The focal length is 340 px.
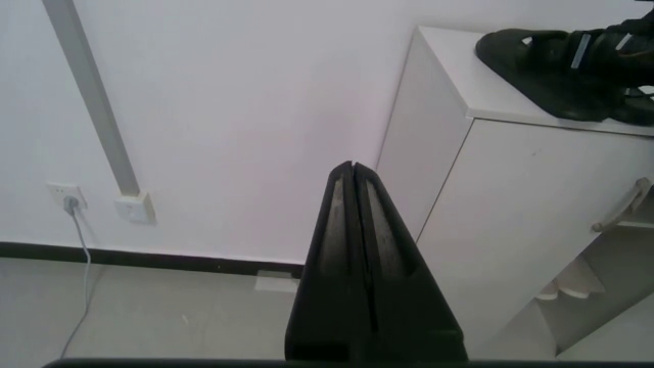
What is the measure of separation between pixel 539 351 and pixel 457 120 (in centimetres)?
73.1

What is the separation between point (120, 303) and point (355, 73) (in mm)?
827

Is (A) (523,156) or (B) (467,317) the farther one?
(B) (467,317)

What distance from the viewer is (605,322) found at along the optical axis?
0.67 meters

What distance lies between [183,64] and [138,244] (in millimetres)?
546

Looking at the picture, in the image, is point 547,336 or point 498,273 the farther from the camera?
point 547,336

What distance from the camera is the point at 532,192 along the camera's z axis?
14.90 inches

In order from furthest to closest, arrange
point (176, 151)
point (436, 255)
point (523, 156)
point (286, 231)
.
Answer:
point (286, 231), point (176, 151), point (436, 255), point (523, 156)

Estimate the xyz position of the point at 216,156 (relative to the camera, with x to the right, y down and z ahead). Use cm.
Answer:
(-22.7, -6.5, 69.3)

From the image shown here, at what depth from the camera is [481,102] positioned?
0.33 meters

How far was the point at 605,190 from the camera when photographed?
37.9 cm

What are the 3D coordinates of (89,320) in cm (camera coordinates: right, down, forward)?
(-59.4, 33.2, 83.7)

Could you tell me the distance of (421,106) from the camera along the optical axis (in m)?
0.46

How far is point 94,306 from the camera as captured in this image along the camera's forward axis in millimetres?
861

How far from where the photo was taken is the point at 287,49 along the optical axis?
1.799 ft

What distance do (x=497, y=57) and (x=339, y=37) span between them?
24.4cm

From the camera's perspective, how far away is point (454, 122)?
1.161ft

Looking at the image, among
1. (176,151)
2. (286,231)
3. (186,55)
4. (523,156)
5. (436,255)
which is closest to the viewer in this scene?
(523,156)

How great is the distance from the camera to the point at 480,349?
77.2cm

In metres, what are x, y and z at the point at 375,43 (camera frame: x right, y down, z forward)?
(0.080, -0.234, 0.541)

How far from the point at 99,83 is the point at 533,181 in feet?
2.24

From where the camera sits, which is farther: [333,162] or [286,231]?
[286,231]

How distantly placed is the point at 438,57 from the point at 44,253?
1.09 meters
